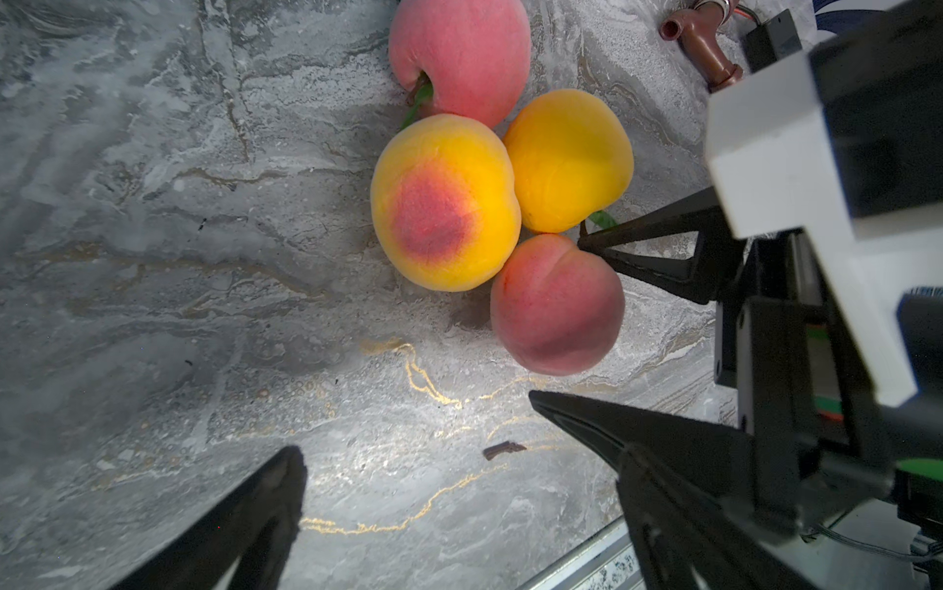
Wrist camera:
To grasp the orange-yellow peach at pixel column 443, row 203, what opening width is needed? about 0.066 m
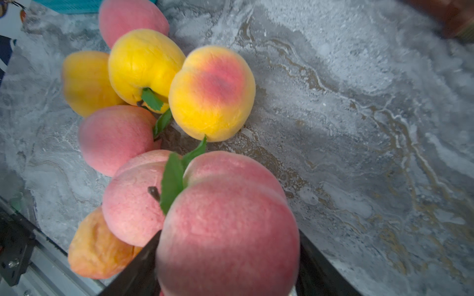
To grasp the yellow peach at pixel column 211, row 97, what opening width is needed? about 0.065 m
